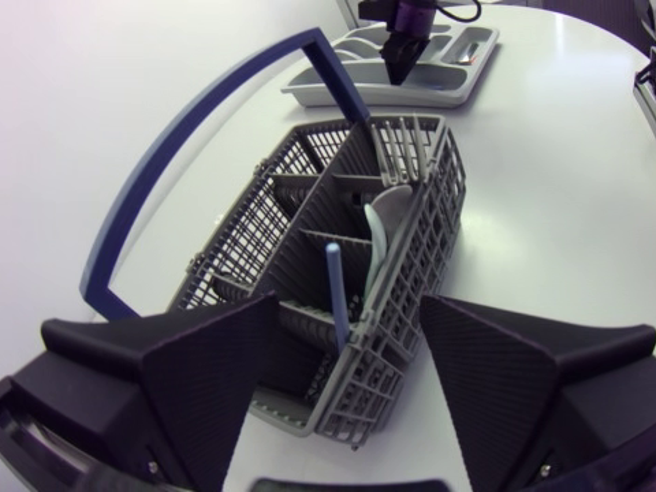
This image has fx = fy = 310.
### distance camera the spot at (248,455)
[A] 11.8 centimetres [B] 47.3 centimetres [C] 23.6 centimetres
[C]

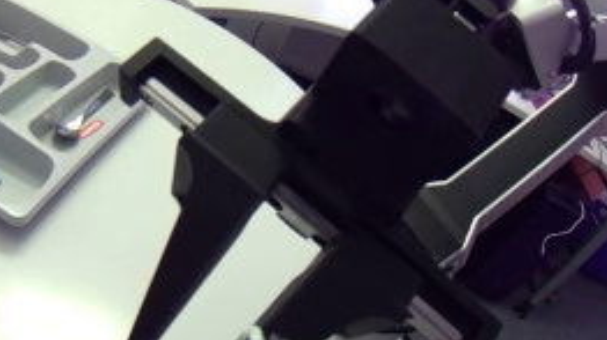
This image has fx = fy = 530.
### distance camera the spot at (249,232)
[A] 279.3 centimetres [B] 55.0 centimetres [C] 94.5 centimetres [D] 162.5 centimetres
[B]

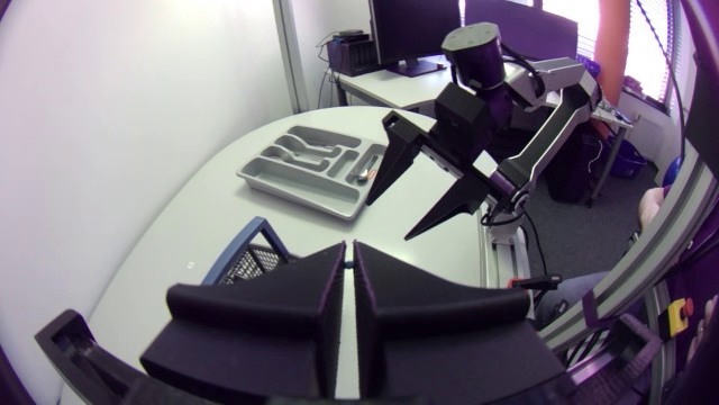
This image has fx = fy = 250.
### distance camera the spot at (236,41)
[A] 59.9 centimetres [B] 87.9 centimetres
[B]

